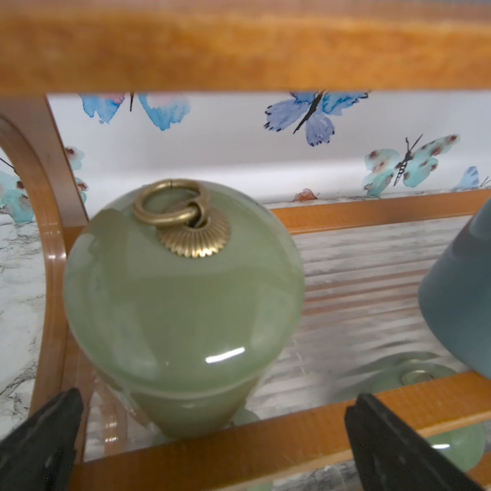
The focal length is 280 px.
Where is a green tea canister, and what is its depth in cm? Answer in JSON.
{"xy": [183, 301], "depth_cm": 7.4}
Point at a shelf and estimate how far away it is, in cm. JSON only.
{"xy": [197, 41], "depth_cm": 3.6}
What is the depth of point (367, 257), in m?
0.400
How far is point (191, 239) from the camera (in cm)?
7.9
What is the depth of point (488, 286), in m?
0.130
